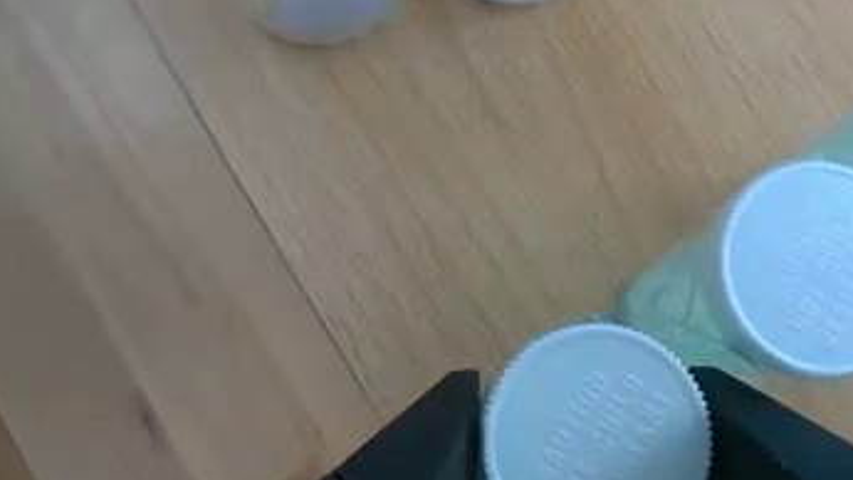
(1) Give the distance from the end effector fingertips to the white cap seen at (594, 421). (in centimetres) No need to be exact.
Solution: 2 cm
